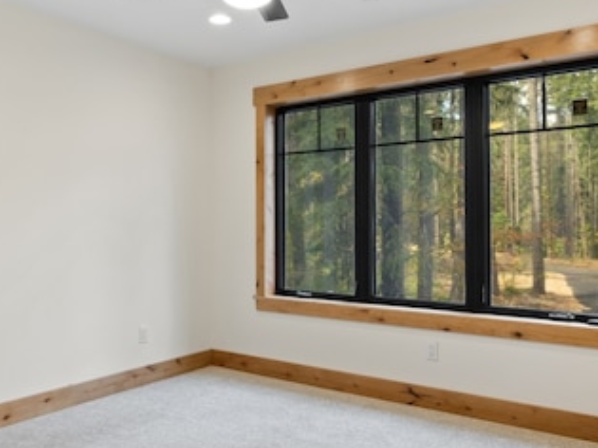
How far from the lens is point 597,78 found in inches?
148

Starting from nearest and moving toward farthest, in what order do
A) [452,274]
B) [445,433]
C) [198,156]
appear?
[445,433], [452,274], [198,156]

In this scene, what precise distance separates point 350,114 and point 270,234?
1.15m

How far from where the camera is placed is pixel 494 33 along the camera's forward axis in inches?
154

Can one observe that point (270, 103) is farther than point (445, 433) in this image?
Yes

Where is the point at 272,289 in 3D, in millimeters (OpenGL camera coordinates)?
(-233, -538, -4944)

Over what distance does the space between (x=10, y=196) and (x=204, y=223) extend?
186 centimetres

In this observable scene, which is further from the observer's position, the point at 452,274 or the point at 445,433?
the point at 452,274

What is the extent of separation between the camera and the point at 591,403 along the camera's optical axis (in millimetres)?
3574

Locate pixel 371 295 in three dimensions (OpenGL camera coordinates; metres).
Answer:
(0.53, -0.54, -4.59)

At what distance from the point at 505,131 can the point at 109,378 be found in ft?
10.5

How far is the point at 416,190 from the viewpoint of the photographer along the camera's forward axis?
4408 mm

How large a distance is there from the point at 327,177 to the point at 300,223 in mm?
446

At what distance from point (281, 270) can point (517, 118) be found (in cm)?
213

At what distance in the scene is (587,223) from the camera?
12.4 feet

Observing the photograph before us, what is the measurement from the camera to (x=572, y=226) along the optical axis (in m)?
3.83

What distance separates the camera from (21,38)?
12.0ft

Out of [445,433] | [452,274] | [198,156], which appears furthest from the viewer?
[198,156]

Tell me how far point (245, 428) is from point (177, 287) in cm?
162

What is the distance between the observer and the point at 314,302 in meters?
4.63

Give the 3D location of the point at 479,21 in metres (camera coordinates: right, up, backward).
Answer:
(1.13, 1.29, -3.96)

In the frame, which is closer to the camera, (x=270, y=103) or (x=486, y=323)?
(x=486, y=323)

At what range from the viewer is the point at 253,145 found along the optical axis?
4974mm
